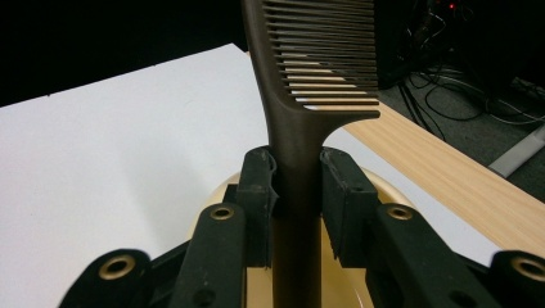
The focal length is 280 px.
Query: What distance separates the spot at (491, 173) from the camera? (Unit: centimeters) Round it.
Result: 28 centimeters
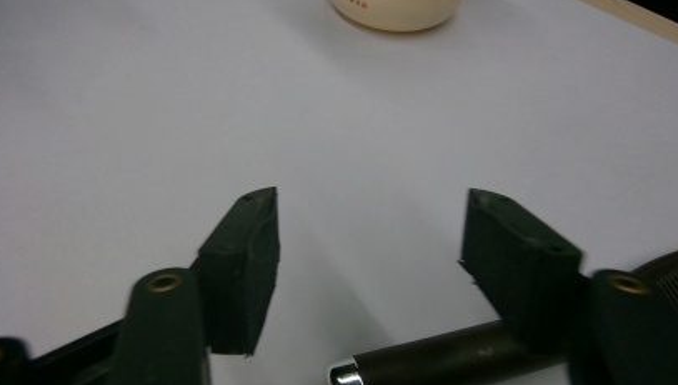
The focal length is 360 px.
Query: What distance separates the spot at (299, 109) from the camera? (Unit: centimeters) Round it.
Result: 21 centimeters
